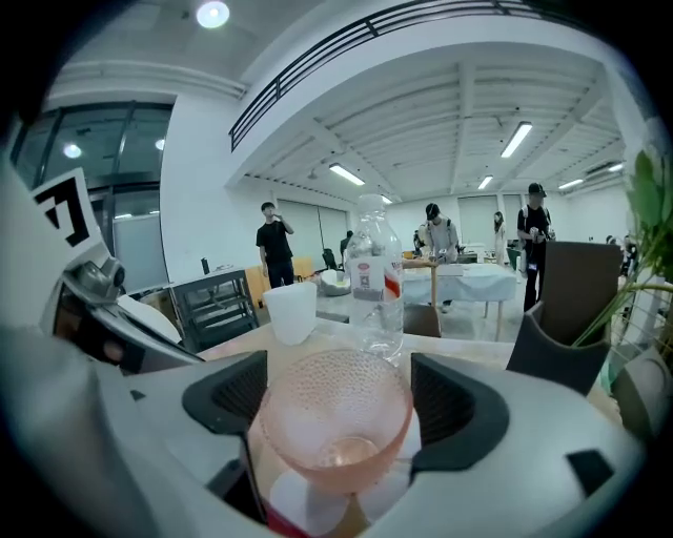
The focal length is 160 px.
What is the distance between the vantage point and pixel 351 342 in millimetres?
272

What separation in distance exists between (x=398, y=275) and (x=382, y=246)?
0.036 meters

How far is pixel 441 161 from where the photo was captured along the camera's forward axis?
2.715 m

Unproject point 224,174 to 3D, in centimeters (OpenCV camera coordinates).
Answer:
(-207.4, -180.6, 229.1)

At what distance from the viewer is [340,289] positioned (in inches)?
141.39

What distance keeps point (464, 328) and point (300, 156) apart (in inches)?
140.33

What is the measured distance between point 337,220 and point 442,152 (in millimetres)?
3474

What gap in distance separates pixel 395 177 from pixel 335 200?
2062 mm

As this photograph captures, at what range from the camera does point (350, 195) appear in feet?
15.587

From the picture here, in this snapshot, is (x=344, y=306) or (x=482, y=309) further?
(x=344, y=306)

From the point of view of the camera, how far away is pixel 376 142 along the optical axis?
220.3 cm

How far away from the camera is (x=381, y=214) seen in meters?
0.170

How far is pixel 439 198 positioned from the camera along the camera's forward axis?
4.564 metres

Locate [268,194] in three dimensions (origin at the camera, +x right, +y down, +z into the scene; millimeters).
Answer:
(-1491, -1702, 3109)

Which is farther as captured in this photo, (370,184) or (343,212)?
(343,212)

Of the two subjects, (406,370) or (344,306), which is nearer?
(406,370)

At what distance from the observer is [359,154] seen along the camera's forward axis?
8.433ft
